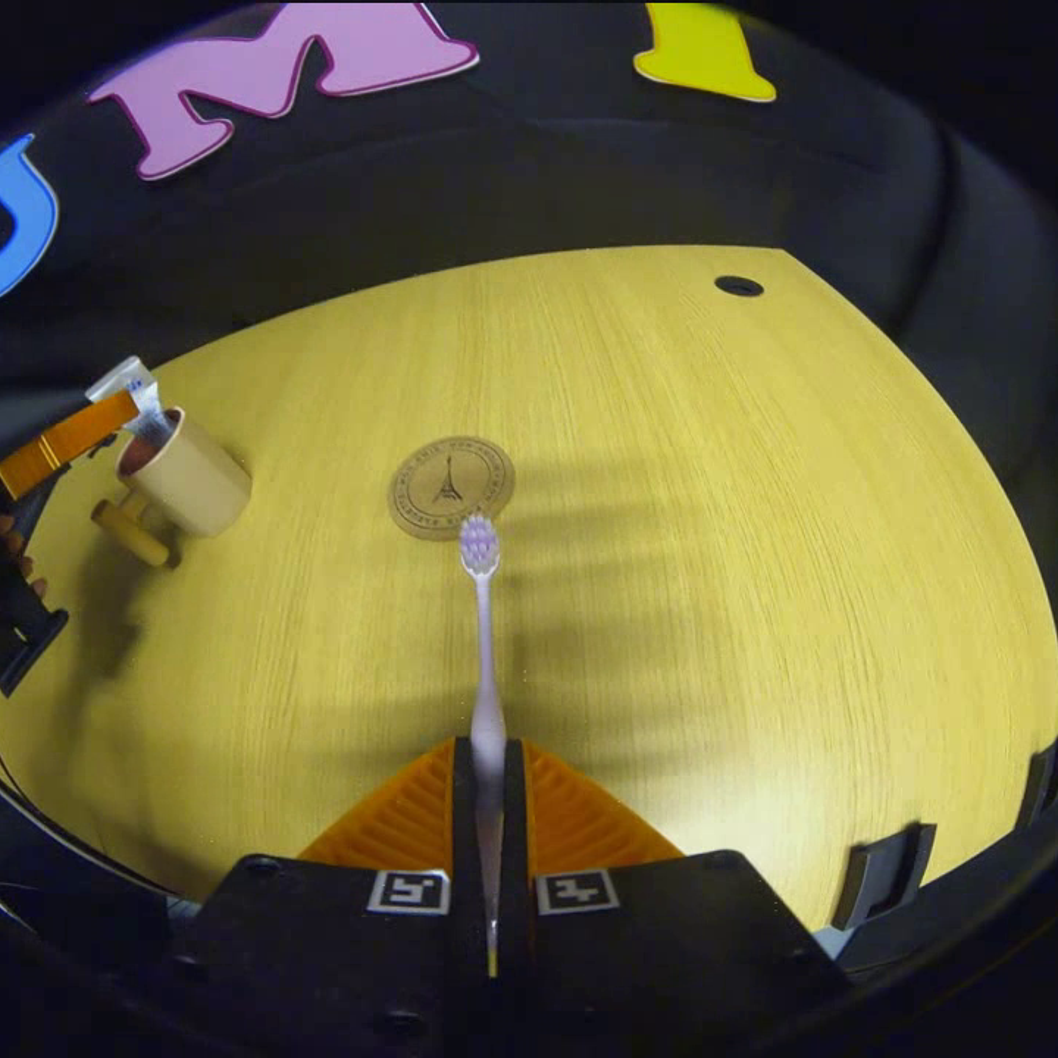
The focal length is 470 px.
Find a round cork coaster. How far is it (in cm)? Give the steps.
Location: (450, 482)
Endpoints: (395, 517), (505, 453)
Span in the image = sqrt((505 - 395)**2 + (517 - 453)**2) = 127 px
Real span ~ 9.2 cm
Depth = focal length * real span / span in the image = 470 * 9.2 / 127 = 34.0 cm
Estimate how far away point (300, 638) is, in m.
0.290
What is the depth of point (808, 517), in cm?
24.3
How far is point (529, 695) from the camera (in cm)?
23.8
